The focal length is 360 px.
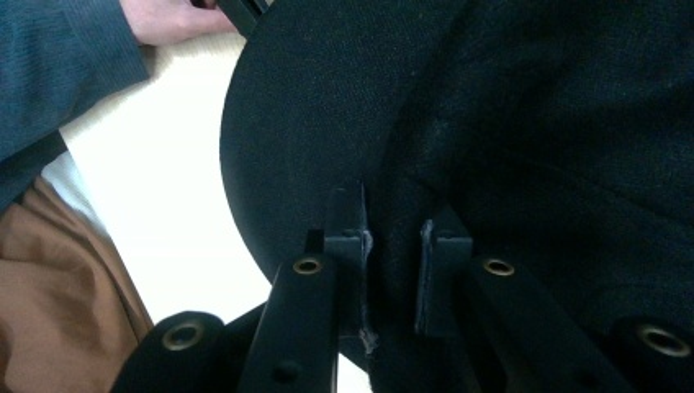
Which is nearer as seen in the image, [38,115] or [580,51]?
[580,51]

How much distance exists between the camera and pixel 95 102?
1.214 feet

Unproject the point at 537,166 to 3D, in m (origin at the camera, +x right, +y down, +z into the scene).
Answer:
(0.069, -0.011, 0.127)

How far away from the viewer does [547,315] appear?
60 millimetres

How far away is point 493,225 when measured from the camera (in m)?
0.13

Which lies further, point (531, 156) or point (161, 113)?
point (161, 113)

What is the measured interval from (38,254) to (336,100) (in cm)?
43.4

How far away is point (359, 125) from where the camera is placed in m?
0.12

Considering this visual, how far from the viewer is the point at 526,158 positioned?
128mm

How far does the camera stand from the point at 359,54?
11.7 cm

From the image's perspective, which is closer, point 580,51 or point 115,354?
point 580,51

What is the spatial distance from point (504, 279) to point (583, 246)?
68 millimetres

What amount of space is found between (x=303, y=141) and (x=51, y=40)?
32.0 centimetres

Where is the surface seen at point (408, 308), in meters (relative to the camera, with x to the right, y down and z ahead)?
(0.016, 0.028, 0.090)

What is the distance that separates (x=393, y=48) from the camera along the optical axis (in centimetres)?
11.2

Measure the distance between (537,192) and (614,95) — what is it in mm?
37

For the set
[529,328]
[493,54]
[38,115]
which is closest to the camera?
[529,328]

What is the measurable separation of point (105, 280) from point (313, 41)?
0.41 metres

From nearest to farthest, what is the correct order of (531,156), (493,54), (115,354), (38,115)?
(493,54)
(531,156)
(38,115)
(115,354)

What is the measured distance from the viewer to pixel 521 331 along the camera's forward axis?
0.06 meters

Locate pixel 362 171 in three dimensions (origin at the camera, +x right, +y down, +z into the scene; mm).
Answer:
(6, -9, 124)

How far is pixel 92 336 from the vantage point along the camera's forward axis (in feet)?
1.24
